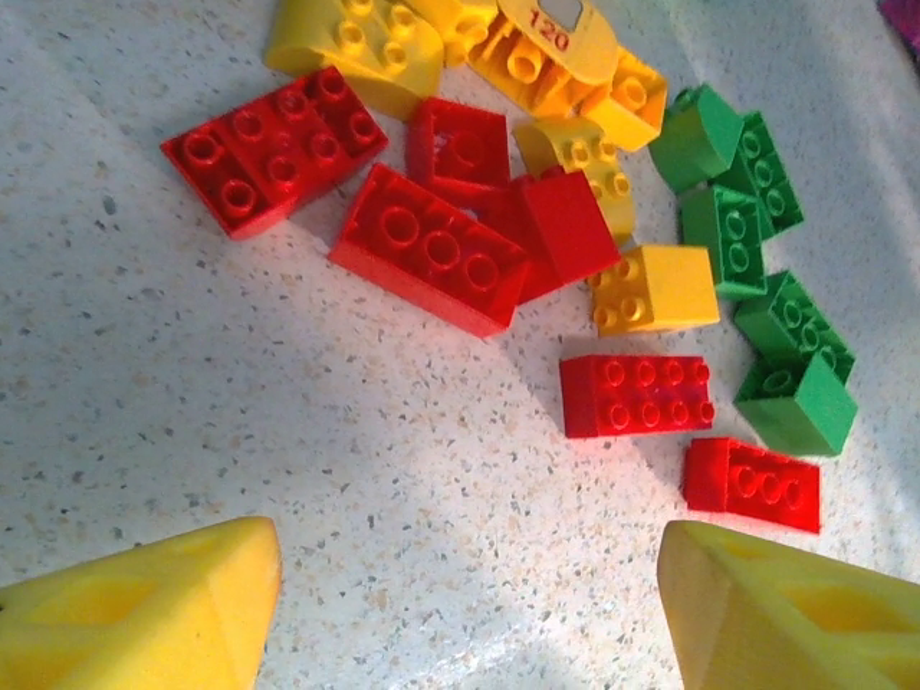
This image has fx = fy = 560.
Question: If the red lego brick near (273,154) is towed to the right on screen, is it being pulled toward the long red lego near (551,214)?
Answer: yes

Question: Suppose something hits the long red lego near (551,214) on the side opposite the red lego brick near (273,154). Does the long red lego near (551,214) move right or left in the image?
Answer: left

